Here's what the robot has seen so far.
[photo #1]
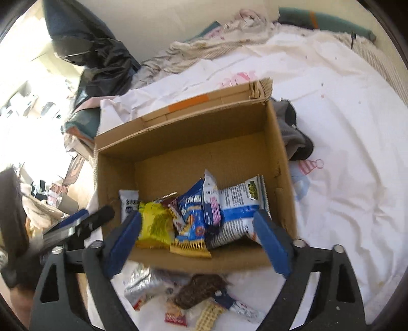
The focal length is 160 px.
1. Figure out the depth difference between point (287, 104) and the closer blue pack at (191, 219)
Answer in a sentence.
Point (287, 104) is 5.3 cm farther back.
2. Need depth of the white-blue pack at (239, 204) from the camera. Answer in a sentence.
I'd say 19.9 cm.
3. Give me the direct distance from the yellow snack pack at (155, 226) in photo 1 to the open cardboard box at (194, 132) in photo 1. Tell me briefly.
About 15.9 cm.
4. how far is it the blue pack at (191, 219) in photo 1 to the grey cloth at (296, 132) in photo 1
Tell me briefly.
Estimated: 21.3 cm.
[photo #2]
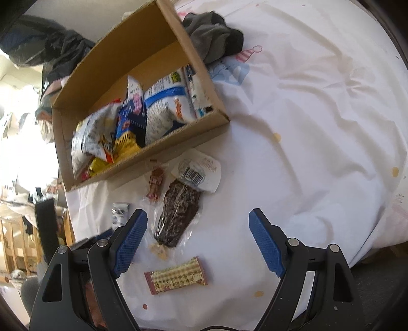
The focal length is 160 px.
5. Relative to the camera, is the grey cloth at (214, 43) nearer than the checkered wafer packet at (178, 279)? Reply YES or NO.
NO
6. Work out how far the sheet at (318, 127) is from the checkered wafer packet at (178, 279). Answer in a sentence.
They're about 24.8 cm apart.
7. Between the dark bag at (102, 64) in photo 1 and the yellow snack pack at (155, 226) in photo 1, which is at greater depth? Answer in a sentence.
The dark bag is further away.
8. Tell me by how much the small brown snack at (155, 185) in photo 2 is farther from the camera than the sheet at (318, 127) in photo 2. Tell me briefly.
Roughly 8.6 cm.
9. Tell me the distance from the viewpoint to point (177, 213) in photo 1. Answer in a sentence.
Point (177, 213) in photo 1 sits about 24.3 cm away.
